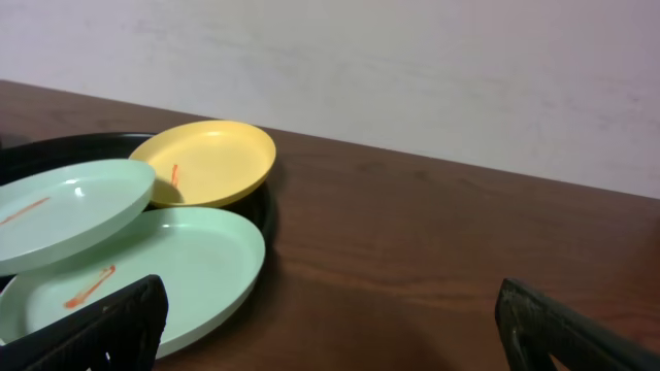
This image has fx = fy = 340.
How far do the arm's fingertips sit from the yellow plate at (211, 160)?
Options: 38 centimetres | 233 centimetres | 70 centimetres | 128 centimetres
38 centimetres
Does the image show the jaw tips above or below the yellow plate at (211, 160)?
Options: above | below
below
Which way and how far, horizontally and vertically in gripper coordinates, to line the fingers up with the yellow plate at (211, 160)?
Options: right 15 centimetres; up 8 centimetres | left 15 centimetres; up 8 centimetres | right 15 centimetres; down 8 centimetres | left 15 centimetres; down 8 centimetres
left 15 centimetres; down 8 centimetres
